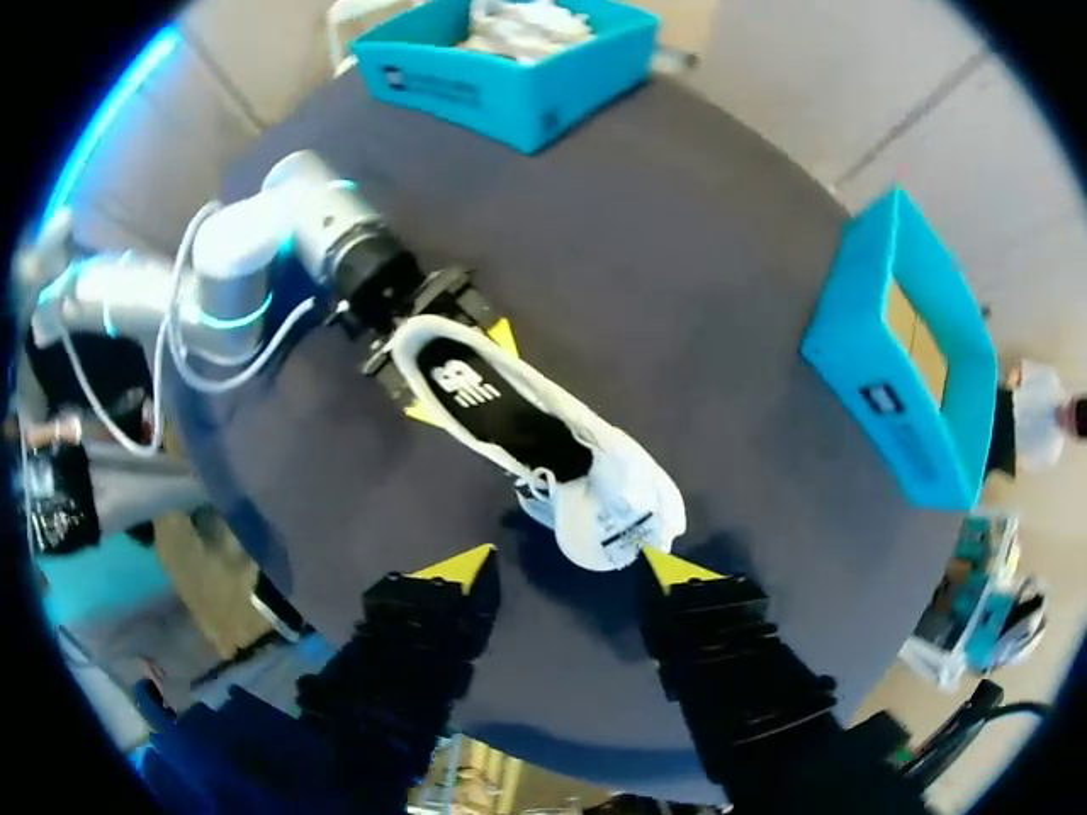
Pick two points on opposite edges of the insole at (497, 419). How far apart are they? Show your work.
Physical size ≈ 5.3 cm
Opposite edges: (480, 440), (519, 393)
Apparent size = √((519 − 480)² + (440 − 393)²) = 61 px
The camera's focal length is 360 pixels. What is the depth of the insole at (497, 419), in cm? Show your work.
Depth = focal length × physical size / apparent size = 360 × 5.3 / 61 = 31.3 cm
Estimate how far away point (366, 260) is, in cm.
21.7
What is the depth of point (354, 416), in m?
0.33
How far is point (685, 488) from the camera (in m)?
0.35
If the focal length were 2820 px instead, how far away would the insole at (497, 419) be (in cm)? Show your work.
Depth = focal length × physical size / apparent size = 2820 × 5.3 / 61 = 245.0 cm
